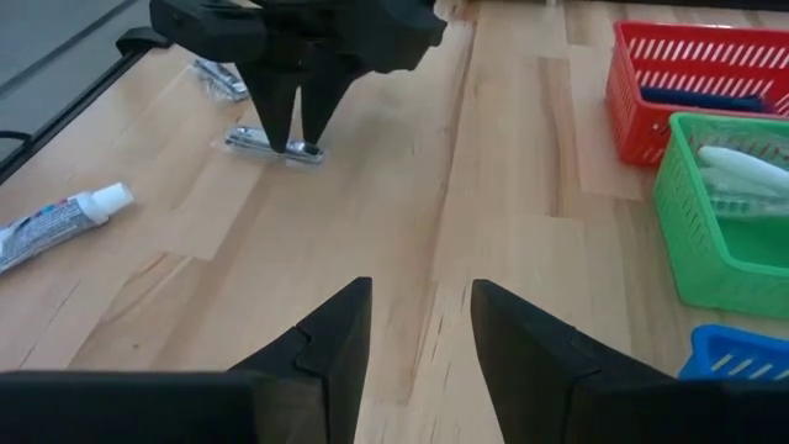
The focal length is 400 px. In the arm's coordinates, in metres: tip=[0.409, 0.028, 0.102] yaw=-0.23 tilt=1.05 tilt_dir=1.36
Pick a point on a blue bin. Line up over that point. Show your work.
Blue bin: at (735, 353)
Going straight down, the gripper lands at: (419, 407)
Gap right in the picture: about 0.126 m
Gap up in the picture: about 0.007 m
Picture right, in the arm's axes = (cos(yaw), sin(yaw)) = (cos(-0.23), sin(-0.23)) = (0.974, -0.228)
Picture up, in the arm's axes = (-sin(yaw), cos(yaw)) = (0.228, 0.974)
Move = gap right * picture right + gap up * picture up = 0.126 * (0.974, -0.228) + 0.007 * (0.228, 0.974) = (0.124, -0.022) m
Target = tip + move = (0.409, 0.028) + (0.124, -0.022) = (0.533, 0.006) m
Distance to move = sqrt(0.124^2 + (-0.022)^2) = 0.126 m
Lined up before the move (within 0.02 m)? 0.126 >= 0.02, so no
